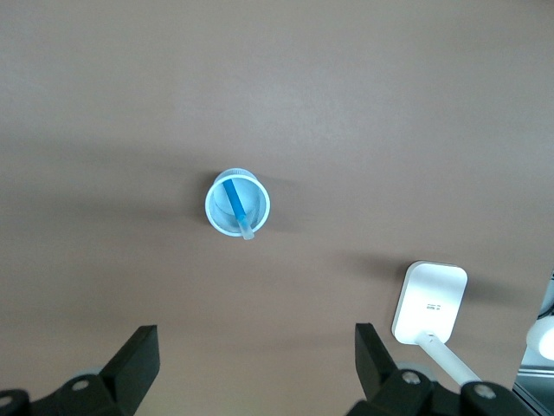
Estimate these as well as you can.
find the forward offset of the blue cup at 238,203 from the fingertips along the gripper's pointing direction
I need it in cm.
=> approx. 34.2 centimetres
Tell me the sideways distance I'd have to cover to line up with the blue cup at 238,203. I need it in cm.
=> left 4.6 centimetres
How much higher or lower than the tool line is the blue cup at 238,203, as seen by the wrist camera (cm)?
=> up 3.0 centimetres
